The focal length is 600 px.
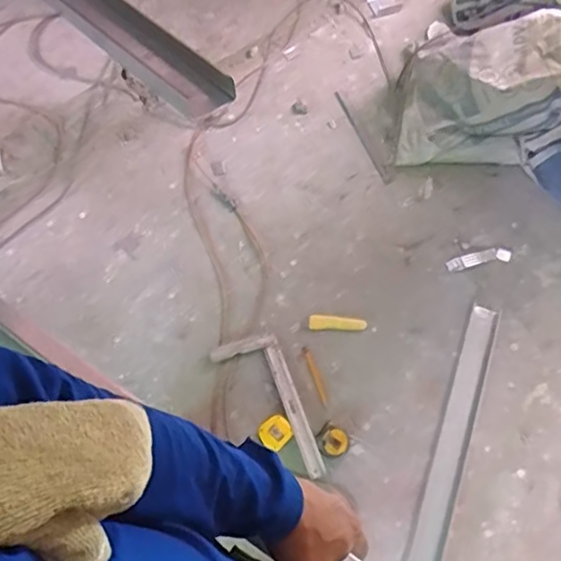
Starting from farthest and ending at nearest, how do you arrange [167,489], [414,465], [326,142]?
1. [326,142]
2. [414,465]
3. [167,489]

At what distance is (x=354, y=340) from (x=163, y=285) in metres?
0.464

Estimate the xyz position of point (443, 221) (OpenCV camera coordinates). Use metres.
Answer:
(0.411, -0.147, 1.515)

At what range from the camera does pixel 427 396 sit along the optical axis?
4.388ft

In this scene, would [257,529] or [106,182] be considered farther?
[106,182]

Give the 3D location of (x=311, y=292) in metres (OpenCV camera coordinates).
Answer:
(0.073, 0.029, 1.420)

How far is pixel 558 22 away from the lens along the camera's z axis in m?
1.419

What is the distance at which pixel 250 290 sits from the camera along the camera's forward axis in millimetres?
1415

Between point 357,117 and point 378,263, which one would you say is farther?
point 357,117

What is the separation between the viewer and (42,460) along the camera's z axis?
0.731ft

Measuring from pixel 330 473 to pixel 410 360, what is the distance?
0.310 metres

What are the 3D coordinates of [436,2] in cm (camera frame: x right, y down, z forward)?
(46.7, -83.4, 180.2)

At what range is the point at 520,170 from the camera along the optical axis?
5.162 ft

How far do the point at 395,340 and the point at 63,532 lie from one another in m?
1.202

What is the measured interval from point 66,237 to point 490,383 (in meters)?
1.046

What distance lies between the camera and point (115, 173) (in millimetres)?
1491

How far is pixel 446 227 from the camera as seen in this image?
4.954 ft

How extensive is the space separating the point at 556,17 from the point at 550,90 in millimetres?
197

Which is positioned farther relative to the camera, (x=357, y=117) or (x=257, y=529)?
(x=357, y=117)

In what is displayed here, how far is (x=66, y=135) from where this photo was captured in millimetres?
1504

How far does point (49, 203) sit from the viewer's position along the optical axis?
146.1 centimetres

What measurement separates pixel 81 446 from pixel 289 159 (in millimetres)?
1365

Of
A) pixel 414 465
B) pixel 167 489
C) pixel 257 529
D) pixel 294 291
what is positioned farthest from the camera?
pixel 294 291
